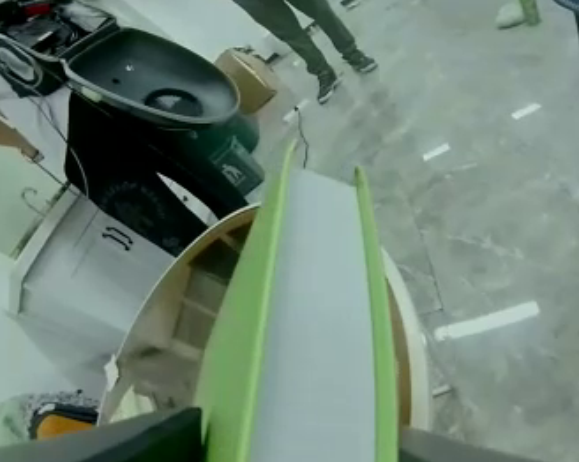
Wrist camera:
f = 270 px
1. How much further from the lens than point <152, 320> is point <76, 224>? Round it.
Approximately 30 cm.
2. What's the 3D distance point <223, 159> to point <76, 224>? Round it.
Approximately 85 cm.
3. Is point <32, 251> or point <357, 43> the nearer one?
Point <32, 251>.
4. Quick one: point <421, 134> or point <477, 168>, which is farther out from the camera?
Point <421, 134>.
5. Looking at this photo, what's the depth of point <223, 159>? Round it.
Approximately 147 cm.
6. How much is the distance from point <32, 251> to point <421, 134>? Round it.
Approximately 139 cm.
